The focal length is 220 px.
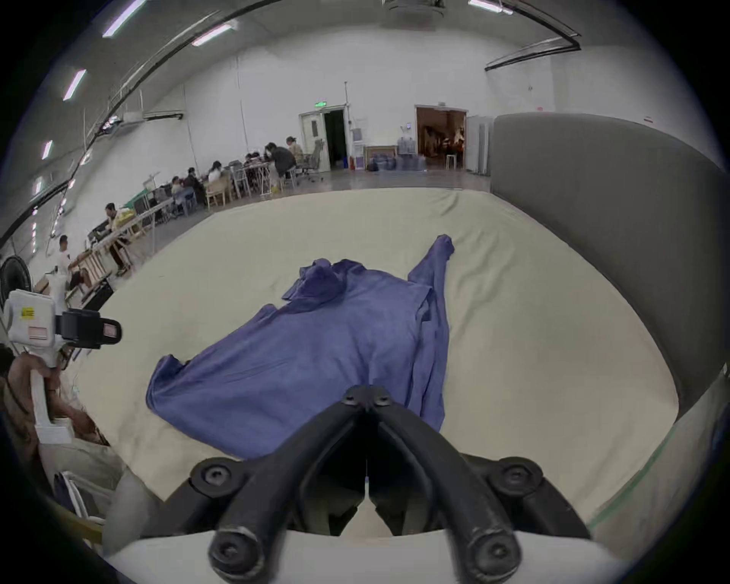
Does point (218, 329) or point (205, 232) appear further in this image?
point (205, 232)

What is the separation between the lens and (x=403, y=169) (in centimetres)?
538.9

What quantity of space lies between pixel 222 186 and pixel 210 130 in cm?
382.7

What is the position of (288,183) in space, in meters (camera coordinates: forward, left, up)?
(4.583, 1.835, 2.629)

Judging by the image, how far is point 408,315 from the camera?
340 mm

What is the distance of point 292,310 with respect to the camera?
0.385 meters

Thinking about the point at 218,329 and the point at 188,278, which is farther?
the point at 188,278

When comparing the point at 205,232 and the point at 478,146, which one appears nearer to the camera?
the point at 205,232

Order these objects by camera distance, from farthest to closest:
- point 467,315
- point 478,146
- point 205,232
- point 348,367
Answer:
point 478,146, point 205,232, point 467,315, point 348,367

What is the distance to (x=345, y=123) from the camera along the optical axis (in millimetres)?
5188

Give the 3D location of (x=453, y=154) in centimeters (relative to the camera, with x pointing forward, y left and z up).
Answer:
(606.0, -303.9, 474.6)

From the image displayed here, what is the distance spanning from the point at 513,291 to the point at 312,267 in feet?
1.342

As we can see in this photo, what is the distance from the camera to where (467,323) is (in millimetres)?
334

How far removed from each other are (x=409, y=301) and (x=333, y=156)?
7.378m

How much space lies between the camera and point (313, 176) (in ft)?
16.887

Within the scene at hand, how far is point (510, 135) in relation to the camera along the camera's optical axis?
2.429 feet

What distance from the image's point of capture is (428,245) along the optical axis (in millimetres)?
561

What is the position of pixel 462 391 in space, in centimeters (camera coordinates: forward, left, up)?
(24.4, -12.6, -12.9)

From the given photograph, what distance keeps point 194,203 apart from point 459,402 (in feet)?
22.132

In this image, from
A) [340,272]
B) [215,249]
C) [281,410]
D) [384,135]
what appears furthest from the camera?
[384,135]

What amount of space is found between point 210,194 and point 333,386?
18.944 feet

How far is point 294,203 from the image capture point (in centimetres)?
109.8

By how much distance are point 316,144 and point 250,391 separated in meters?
5.698
